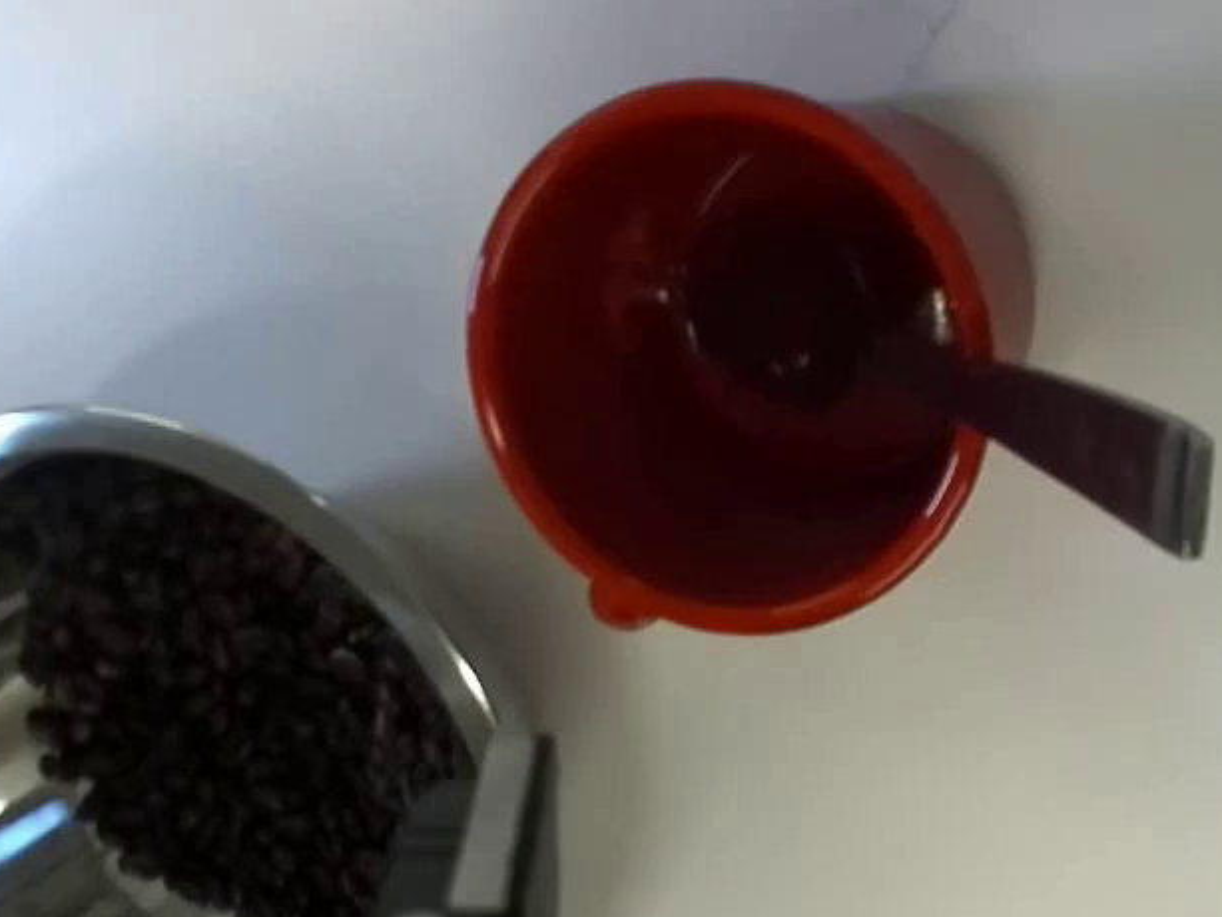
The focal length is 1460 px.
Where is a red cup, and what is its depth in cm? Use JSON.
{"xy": [740, 507], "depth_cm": 28.7}
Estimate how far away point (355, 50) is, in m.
0.337
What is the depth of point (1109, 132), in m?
0.282
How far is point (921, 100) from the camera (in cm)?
29.3
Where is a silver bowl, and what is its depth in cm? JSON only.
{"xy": [30, 902], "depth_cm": 39.8}
